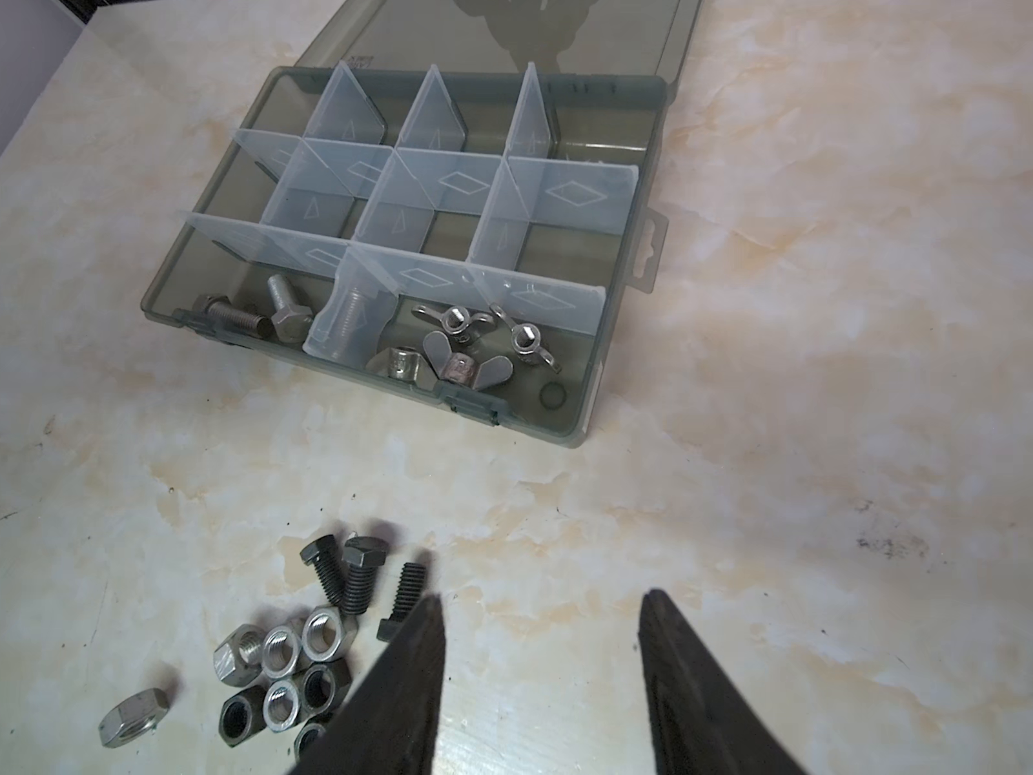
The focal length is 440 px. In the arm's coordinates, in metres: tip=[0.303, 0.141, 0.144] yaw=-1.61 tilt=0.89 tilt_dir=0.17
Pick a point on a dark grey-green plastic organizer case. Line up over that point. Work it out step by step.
Dark grey-green plastic organizer case: at (431, 186)
Going straight down, the gripper lands at: (602, 585)
Offset right in the image ≈ -0.093 m
Offset up in the image ≈ 0.221 m
Image right, in the arm's axes = (cos(yaw), sin(yaw)) = (cos(-1.61), sin(-1.61)) = (-0.039, -0.999)
Image up, in the arm's axes = (-sin(yaw), cos(yaw)) = (0.999, -0.039)
Move = offset right × image right + offset up × image up = -0.093 × (-0.039, -0.999) + 0.221 × (0.999, -0.039) = (0.224, 0.084) m
Target = tip + move = (0.303, 0.141) + (0.224, 0.084) = (0.527, 0.225) m
Length of the move = √(0.224² + 0.084²) = 0.239 m
Lined up before moving (within 0.02 m)? 0.239 ≥ 0.02, so no
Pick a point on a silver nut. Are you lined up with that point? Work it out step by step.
Silver nut: at (237, 655)
Going straight down, the gripper lands at: (602, 585)
Offset right in the image ≈ -0.186 m
Offset up in the image ≈ -0.030 m
Image right, in the arm's axes = (cos(yaw), sin(yaw)) = (cos(-1.61), sin(-1.61)) = (-0.039, -0.999)
Image up, in the arm's axes = (-sin(yaw), cos(yaw)) = (0.999, -0.039)
Move = offset right × image right + offset up × image up = -0.186 × (-0.039, -0.999) + (-0.030) × (0.999, -0.039) = (-0.023, 0.187) m
Target = tip + move = (0.303, 0.141) + (-0.023, 0.187) = (0.280, 0.328) m
Length of the move = √((-0.023)² + 0.187²) = 0.188 m
Lined up (within 0.02 m)? 0.188 ≥ 0.02, so no
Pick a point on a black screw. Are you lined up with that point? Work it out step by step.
Black screw: at (414, 571)
Going straight down, the gripper lands at: (602, 585)
Offset right in the image ≈ -0.095 m
Offset up in the image ≈ 0.006 m
Image right, in the arm's axes = (cos(yaw), sin(yaw)) = (cos(-1.61), sin(-1.61)) = (-0.039, -0.999)
Image up, in the arm's axes = (-sin(yaw), cos(yaw)) = (0.999, -0.039)
Move = offset right × image right + offset up × image up = -0.095 × (-0.039, -0.999) + 0.006 × (0.999, -0.039) = (0.010, 0.095) m
Target = tip + move = (0.303, 0.141) + (0.010, 0.095) = (0.313, 0.236) m
Length of the move = √(0.010² + 0.095²) = 0.096 m
Lined up (within 0.02 m)? 0.096 ≥ 0.02, so no
